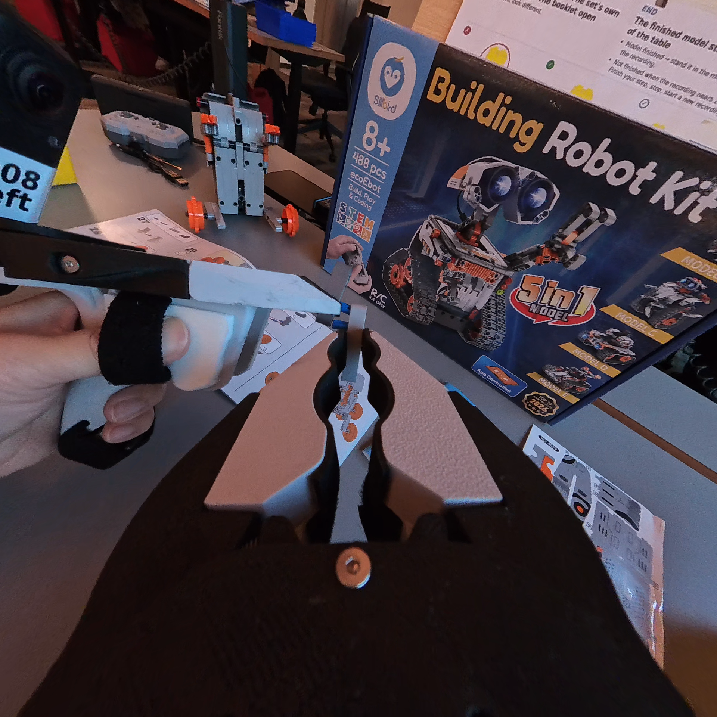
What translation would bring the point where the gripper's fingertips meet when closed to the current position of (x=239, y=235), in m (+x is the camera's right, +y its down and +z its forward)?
(-0.151, -0.146, 0.234)

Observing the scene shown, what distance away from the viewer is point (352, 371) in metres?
0.150

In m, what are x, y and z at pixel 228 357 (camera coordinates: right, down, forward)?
(-0.059, 0.000, 0.138)

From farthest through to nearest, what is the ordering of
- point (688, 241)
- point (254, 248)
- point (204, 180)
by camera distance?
1. point (204, 180)
2. point (254, 248)
3. point (688, 241)

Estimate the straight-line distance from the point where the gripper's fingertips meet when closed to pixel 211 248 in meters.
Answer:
0.266

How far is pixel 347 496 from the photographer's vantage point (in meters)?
0.216

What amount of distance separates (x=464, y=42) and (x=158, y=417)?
17.14 inches

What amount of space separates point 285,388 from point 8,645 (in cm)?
18.4

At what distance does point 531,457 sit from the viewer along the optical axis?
27.8cm

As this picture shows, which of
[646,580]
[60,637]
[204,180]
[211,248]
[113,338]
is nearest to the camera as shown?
[113,338]

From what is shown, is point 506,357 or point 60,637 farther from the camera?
point 506,357

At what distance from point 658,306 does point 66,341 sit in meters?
0.336

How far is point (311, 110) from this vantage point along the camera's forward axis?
2741 millimetres

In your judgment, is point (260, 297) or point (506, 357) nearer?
point (260, 297)

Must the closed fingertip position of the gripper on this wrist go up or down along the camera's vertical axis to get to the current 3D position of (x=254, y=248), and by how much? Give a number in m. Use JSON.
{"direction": "up", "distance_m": 0.124}

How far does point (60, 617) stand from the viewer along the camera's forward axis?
0.475 feet

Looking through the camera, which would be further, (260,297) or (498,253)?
(498,253)

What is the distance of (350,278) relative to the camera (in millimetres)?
366

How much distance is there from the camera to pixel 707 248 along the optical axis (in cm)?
18.3

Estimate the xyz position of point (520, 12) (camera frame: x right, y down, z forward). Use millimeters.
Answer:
(145, -311, 270)

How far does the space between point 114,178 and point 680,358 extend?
2543 mm

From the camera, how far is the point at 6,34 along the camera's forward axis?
112mm

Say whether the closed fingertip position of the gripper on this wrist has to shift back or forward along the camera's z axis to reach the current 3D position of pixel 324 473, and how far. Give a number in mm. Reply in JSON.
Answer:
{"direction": "back", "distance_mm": 81}

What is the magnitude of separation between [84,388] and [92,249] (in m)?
0.078

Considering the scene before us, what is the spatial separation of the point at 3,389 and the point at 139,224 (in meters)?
0.310

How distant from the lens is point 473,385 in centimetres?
32.3

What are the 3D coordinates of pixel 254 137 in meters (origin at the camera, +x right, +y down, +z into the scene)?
(-0.123, -0.262, 0.356)
